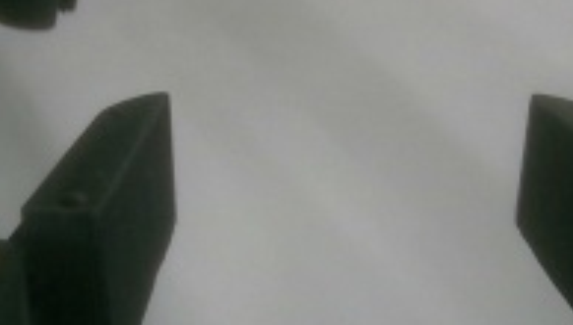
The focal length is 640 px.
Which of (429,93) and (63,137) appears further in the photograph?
(63,137)

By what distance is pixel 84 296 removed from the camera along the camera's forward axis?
0.074 meters

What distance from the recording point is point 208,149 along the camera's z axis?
25.6 cm

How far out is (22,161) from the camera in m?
0.275

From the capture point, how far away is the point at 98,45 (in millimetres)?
299

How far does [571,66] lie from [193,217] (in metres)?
0.152

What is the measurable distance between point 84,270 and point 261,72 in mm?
203

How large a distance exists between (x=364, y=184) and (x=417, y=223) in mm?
24

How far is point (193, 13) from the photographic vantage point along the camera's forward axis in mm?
296

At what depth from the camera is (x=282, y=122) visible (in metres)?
0.254

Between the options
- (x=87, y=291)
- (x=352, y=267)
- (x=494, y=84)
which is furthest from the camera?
(x=494, y=84)

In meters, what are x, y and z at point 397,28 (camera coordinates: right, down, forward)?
(0.046, -0.056, 0.264)

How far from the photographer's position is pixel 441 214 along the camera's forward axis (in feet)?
0.722

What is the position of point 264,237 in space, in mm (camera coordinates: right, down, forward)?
(-8, 26, 232)

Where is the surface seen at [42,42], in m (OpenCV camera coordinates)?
(-0.119, -0.059, 0.309)

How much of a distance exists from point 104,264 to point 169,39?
0.230 meters

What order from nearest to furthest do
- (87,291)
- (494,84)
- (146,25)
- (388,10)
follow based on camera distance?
(87,291), (494,84), (388,10), (146,25)

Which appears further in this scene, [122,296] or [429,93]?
[429,93]

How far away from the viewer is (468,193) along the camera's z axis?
0.727ft

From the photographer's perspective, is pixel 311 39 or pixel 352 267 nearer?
pixel 352 267

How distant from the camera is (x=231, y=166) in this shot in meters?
0.250

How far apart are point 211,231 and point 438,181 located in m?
0.084

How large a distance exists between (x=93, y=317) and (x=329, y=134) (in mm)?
178
